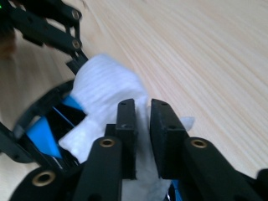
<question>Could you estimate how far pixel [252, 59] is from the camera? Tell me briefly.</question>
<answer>Maybe 21.4 centimeters.</answer>
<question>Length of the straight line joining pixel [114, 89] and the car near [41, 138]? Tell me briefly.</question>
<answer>Close to 6.9 centimeters.</answer>
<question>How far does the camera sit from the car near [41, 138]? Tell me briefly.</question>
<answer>Maybe 12.3 centimeters.</answer>
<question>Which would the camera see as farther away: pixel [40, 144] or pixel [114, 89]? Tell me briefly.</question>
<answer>Looks like pixel [40, 144].</answer>
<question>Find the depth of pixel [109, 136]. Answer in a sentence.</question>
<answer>It's 7.5 centimeters away.</answer>
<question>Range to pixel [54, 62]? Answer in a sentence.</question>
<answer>That's 19.7 centimeters.</answer>
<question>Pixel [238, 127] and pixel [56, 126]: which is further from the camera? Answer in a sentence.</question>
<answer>My answer is pixel [238, 127].</answer>
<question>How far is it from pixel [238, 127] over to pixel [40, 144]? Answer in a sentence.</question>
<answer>The distance is about 16.3 centimeters.</answer>
